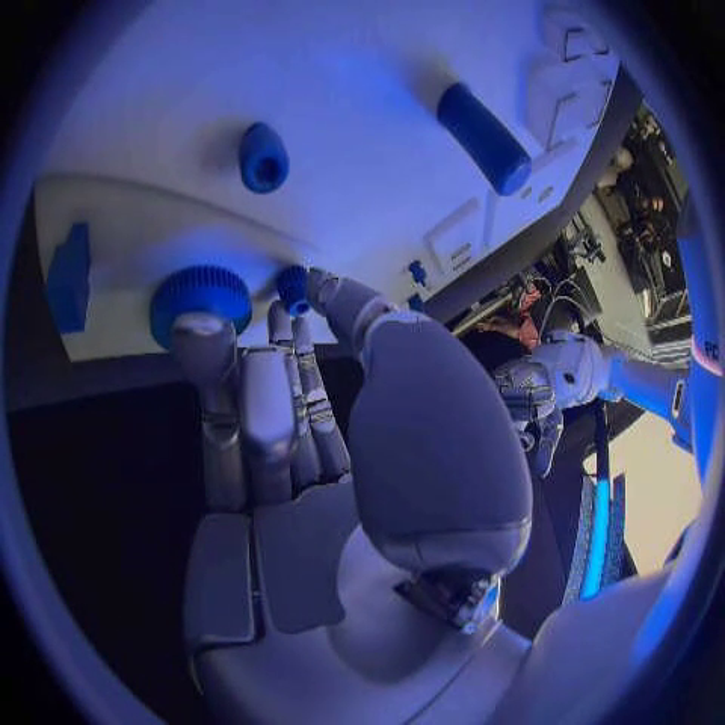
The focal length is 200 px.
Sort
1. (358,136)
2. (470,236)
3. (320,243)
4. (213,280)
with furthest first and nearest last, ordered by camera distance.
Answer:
(470,236) → (320,243) → (213,280) → (358,136)

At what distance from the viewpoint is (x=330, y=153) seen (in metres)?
0.064

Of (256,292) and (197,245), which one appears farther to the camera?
(256,292)

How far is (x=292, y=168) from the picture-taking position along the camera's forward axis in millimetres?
63

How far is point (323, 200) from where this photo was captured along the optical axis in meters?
0.085

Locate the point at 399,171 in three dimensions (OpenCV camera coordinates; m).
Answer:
(0.022, -0.077, 0.085)

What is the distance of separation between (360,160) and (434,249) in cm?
12.0

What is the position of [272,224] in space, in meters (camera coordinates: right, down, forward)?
(-0.040, -0.053, 0.084)

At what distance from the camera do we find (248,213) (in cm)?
7.2

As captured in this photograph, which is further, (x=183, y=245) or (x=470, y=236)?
(x=470, y=236)

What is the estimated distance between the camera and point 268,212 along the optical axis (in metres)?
0.077

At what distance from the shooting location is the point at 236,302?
10.3 centimetres

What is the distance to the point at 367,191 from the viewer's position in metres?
0.090

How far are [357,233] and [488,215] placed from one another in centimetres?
13.7

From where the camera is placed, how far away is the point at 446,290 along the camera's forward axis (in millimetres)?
331

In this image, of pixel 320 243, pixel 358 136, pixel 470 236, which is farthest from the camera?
pixel 470 236

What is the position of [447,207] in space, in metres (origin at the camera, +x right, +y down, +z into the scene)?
(0.069, -0.093, 0.128)

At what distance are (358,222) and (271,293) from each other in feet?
0.230

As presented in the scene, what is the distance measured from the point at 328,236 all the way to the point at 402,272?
11.0 cm

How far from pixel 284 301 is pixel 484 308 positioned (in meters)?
1.690

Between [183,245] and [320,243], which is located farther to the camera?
[320,243]

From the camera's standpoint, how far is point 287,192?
72 millimetres

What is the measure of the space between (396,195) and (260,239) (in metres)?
0.076
